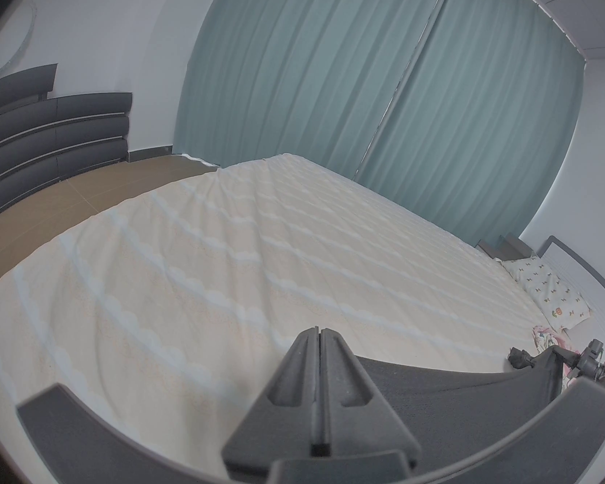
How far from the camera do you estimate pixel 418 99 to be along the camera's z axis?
34.64 inches

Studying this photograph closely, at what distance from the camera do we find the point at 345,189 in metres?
0.764

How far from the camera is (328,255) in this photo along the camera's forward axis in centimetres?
33.3

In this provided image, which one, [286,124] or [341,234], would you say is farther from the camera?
[286,124]

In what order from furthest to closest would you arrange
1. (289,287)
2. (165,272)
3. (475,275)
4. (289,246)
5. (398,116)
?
(398,116) > (475,275) > (289,246) > (289,287) > (165,272)

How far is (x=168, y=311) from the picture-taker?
0.530 feet

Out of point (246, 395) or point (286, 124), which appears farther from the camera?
point (286, 124)

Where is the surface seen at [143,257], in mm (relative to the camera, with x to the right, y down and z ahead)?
(-189, 19, 188)

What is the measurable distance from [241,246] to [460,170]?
1.500m

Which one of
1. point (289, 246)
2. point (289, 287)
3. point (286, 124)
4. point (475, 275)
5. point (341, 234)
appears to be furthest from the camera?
point (286, 124)

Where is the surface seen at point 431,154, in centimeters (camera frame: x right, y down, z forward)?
(86.7, -59.1, 103.0)

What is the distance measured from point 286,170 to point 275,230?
16.90 inches

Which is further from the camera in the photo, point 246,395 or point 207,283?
point 207,283

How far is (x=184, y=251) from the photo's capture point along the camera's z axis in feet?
0.741

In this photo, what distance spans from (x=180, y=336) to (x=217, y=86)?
1784 mm

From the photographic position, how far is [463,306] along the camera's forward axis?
34.0cm

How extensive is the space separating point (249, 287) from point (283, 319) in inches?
2.16

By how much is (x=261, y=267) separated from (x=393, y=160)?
124.8 cm

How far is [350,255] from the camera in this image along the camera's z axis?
357 mm

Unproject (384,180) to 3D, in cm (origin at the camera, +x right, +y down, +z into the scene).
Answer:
(57.1, -43.4, 120.5)

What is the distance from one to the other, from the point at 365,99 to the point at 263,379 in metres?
1.414

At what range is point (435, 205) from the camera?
1.184 m

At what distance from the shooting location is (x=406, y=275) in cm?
36.6
